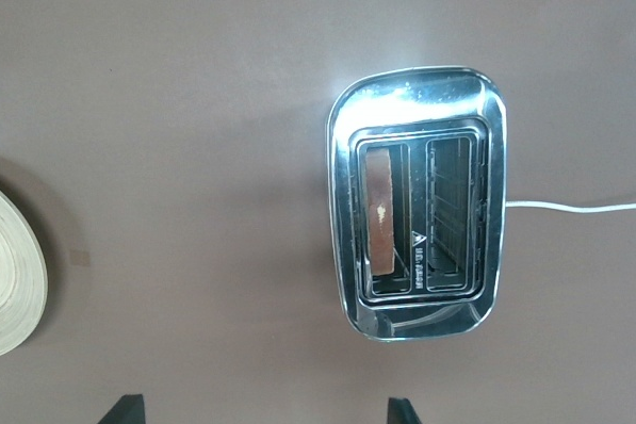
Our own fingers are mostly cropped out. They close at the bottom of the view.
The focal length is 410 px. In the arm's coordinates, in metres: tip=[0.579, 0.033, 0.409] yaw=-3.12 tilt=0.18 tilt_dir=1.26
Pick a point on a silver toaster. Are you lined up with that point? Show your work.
Silver toaster: at (417, 202)
Going straight down, the gripper lands at: (304, 215)
Offset right in the picture ≈ 0.108 m
Offset up in the picture ≈ 0.045 m
Picture right, in the arm's axes = (cos(yaw), sin(yaw)) = (cos(-3.12), sin(-3.12)) = (-1.000, -0.022)
Picture up, in the arm's axes = (-sin(yaw), cos(yaw)) = (0.022, -1.000)
Move = offset right * picture right + offset up * picture up = 0.108 * (-1.000, -0.022) + 0.045 * (0.022, -1.000) = (-0.107, -0.047) m
Target = tip + move = (0.579, 0.033) + (-0.107, -0.047) = (0.472, -0.014) m
Distance to move = sqrt((-0.107)^2 + (-0.047)^2) = 0.117 m
Lined up (within 0.02 m)? 0.117 >= 0.02, so no
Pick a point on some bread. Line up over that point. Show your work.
Bread: at (380, 217)
Going straight down, the gripper lands at: (304, 215)
Offset right in the picture ≈ 0.069 m
Offset up in the picture ≈ 0.041 m
Picture right, in the arm's axes = (cos(yaw), sin(yaw)) = (cos(-3.12), sin(-3.12)) = (-1.000, -0.022)
Picture up, in the arm's axes = (-sin(yaw), cos(yaw)) = (0.022, -1.000)
Move = offset right * picture right + offset up * picture up = 0.069 * (-1.000, -0.022) + 0.041 * (0.022, -1.000) = (-0.068, -0.043) m
Target = tip + move = (0.579, 0.033) + (-0.068, -0.043) = (0.511, -0.010) m
Distance to move = sqrt((-0.068)^2 + (-0.043)^2) = 0.080 m
Lined up to begin with (within 0.02 m)? 0.080 >= 0.02, so no
